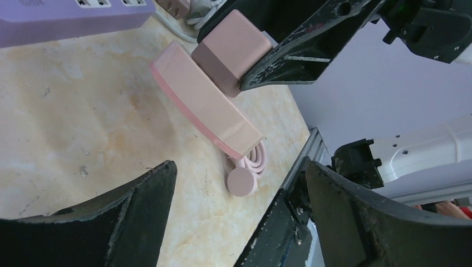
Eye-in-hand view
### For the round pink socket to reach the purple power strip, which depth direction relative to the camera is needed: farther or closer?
closer

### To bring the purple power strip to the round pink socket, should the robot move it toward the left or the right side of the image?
right

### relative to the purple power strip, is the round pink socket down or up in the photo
down

